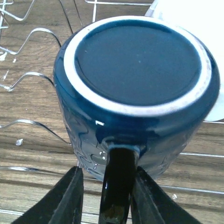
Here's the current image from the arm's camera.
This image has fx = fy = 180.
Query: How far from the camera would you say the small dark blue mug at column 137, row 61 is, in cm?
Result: Approx. 8.8 centimeters
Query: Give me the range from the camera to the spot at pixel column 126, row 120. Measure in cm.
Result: Approx. 7.5 centimeters
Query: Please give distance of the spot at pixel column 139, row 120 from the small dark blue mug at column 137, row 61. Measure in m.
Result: Approx. 0.031 meters
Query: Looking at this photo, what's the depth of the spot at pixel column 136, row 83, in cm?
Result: Approx. 8.2 centimeters
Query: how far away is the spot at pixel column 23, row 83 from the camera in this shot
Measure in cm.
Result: Approx. 21.5 centimeters
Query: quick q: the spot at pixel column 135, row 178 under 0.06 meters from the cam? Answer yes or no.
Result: No
